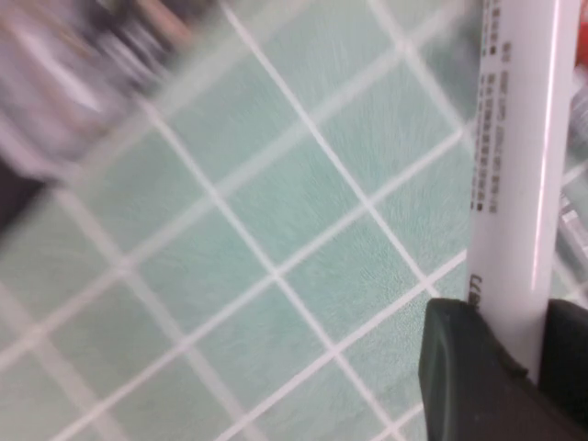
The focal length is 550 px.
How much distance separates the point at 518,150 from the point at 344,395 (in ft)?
0.48

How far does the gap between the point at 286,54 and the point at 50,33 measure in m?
0.09

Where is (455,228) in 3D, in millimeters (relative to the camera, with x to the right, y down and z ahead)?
(66, 0, 220)

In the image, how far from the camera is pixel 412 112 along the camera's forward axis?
0.22 metres

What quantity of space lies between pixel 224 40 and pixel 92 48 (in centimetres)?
5.0

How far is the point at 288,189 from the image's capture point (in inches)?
8.57

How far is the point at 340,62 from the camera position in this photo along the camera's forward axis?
21.5 centimetres

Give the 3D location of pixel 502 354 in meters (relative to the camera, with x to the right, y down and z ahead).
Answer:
(0.034, 0.020, 0.089)

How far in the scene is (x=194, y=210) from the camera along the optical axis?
0.715 ft

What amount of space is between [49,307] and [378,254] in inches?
5.18

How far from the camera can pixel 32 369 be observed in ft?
0.72

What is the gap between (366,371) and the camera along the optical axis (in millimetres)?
222

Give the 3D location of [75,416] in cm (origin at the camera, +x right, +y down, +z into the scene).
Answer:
(-8.3, 7.4, 22.0)

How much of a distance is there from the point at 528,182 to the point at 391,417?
0.15 m

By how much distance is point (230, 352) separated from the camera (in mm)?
220

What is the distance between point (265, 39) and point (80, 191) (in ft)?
0.30

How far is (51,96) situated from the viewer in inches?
8.39

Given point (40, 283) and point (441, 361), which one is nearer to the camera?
point (441, 361)

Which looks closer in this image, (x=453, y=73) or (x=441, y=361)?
(x=441, y=361)

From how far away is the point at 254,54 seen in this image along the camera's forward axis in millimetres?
218

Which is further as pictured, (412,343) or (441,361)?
(412,343)
